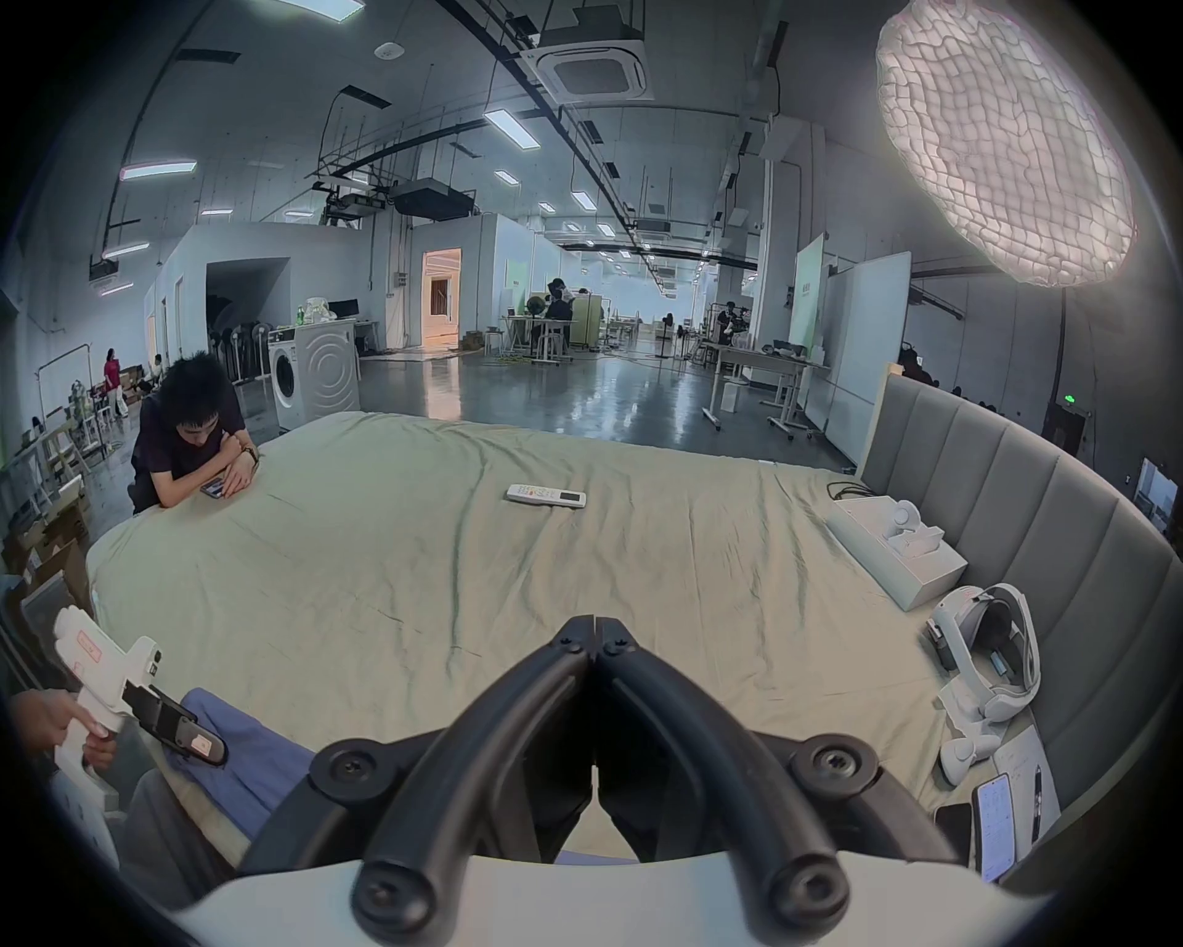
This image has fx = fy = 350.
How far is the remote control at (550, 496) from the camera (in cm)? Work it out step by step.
Physical size: about 15.8 cm
Endpoints: (507, 491), (585, 501)
Size in the image = sqrt((585 - 507)^2 + (501 - 491)^2) = 79 px
Depth = focal length * physical size / size in the image = 350 * 15.8 / 79 = 70.0 cm
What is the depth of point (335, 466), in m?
0.752
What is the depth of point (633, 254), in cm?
606.1
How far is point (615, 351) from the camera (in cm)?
651.4
